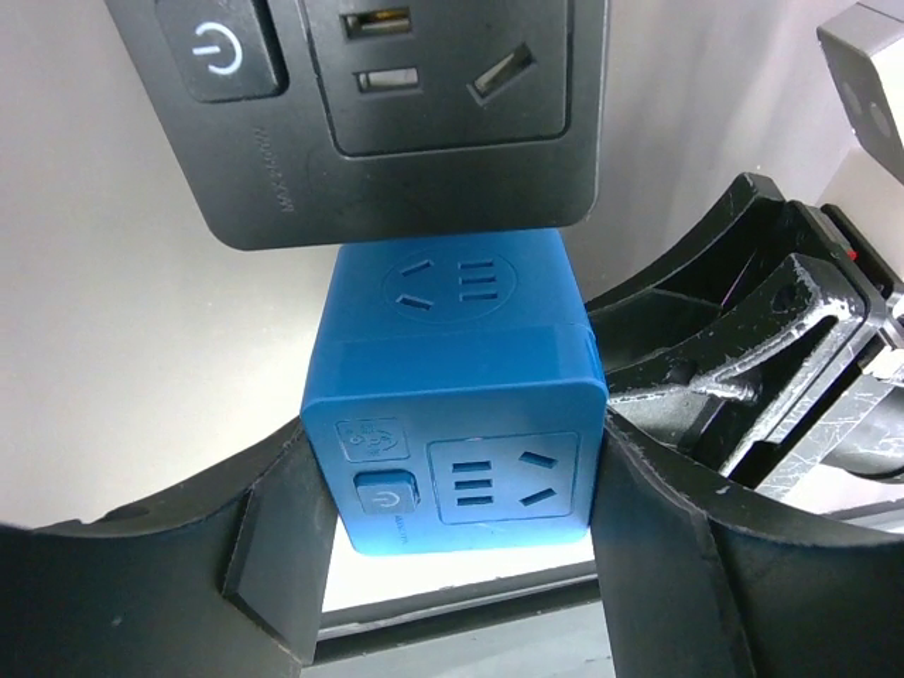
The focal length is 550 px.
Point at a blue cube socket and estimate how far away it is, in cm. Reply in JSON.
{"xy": [454, 408], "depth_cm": 10.1}
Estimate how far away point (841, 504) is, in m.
0.432
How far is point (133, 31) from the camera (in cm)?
7.1
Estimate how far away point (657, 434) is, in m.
0.176
